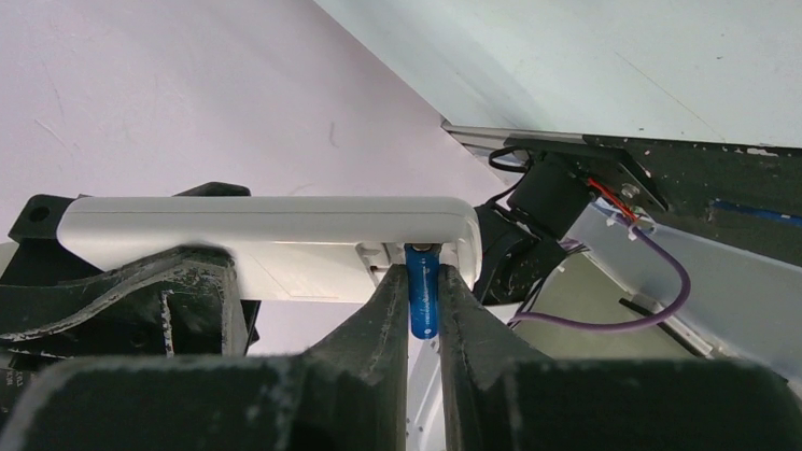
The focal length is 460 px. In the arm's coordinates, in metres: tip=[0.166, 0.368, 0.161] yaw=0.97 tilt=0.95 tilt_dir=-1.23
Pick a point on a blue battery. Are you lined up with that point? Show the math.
Blue battery: pixel (422, 291)
Where the gripper would land if lowered straight down: above the picture
Offset right in the picture ≈ 0.001 m
Offset up in the picture ≈ 0.019 m (as if seen from straight overhead; perspective puts the point's pixel below the landing spot)
Picture right, in the arm's axes = (cos(yaw), sin(yaw)) = (cos(0.97), sin(0.97)) = (0.565, 0.825)
Picture up, in the arm's axes = (-sin(yaw), cos(yaw)) = (-0.825, 0.565)
Move = offset right × picture right + offset up × picture up = 0.001 × (0.565, 0.825) + 0.019 × (-0.825, 0.565) = (-0.015, 0.012) m
Target = tip + move = (0.166, 0.368) + (-0.015, 0.012) = (0.151, 0.380) m
Length of the move = √((-0.015)² + 0.012²) = 0.019 m
Lined up (within 0.02 m)? 0.019 < 0.02, so yes
